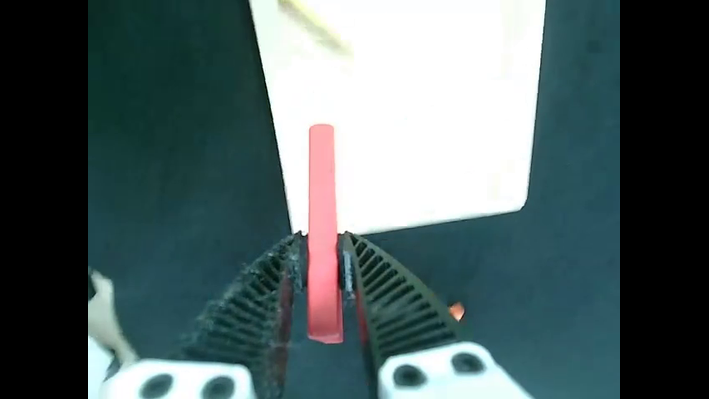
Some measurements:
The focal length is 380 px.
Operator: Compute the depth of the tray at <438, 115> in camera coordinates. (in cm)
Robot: 18.5
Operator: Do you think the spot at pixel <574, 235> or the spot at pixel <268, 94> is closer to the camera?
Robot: spot at pixel <268, 94>
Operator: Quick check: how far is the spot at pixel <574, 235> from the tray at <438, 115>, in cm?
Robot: 11.8
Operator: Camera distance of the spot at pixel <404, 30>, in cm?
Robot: 16.7
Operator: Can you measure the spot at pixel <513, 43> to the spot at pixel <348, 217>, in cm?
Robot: 11.5
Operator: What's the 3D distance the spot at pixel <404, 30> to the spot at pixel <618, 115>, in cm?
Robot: 12.5
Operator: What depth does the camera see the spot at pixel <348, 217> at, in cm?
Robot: 20.0
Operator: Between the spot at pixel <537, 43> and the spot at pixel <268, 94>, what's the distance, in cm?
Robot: 12.7
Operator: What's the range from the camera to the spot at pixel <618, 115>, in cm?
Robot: 19.9
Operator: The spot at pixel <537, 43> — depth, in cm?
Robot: 17.7
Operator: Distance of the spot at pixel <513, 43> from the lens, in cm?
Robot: 17.5
